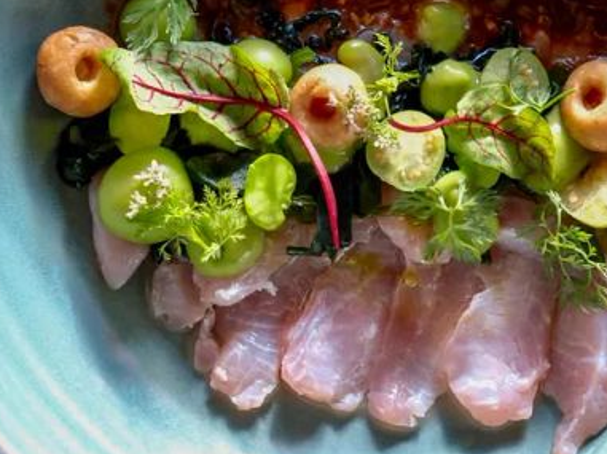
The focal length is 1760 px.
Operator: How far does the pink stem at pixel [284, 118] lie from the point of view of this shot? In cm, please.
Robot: approx. 38.3 cm
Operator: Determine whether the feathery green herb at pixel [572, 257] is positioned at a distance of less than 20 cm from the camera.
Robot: no
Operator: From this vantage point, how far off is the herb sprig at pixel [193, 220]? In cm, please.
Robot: approx. 38.1 cm
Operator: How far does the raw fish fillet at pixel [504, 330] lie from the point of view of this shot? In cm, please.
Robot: approx. 39.8 cm
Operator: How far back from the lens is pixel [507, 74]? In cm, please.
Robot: approx. 39.3 cm
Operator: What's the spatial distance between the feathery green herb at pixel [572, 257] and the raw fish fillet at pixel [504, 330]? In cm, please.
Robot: approx. 2.4 cm
